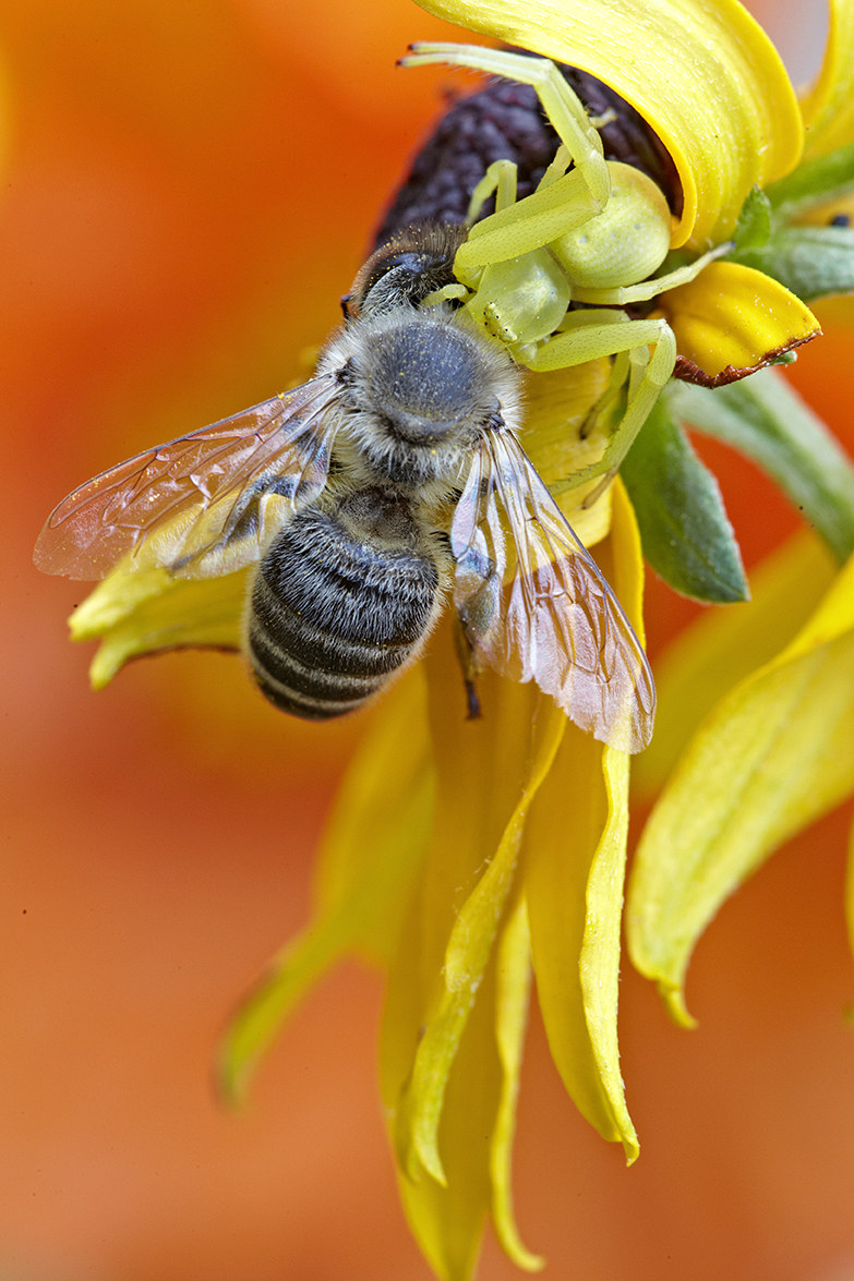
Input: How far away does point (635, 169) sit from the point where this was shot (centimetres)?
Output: 5.6
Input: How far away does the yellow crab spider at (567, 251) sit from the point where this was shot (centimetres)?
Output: 5.6
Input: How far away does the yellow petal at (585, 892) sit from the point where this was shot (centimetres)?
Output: 5.5
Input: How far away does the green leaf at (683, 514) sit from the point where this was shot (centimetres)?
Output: 5.8
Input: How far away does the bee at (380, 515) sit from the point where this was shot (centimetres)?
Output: 5.8
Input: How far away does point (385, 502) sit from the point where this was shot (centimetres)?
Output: 5.8
